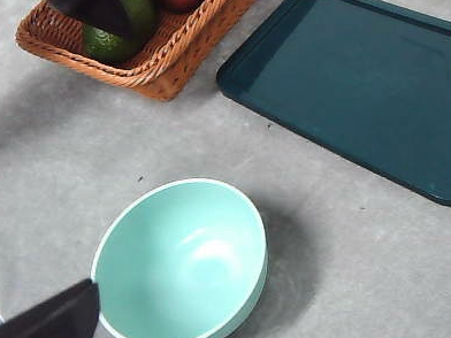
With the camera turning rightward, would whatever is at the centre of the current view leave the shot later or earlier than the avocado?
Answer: later
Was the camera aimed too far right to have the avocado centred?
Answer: yes
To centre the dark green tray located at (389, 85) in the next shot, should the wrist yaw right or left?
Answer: right
